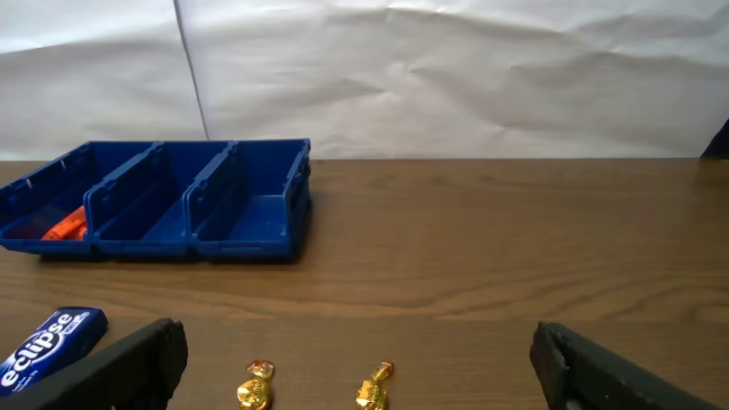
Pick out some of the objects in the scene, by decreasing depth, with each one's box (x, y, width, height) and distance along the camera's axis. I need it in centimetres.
orange wrapped item: [41, 206, 46, 34], 39.7 cm
blue plastic bin: [0, 139, 311, 120], 34.7 cm
blue eclipse gum pack: [0, 306, 108, 90], 27.4 cm

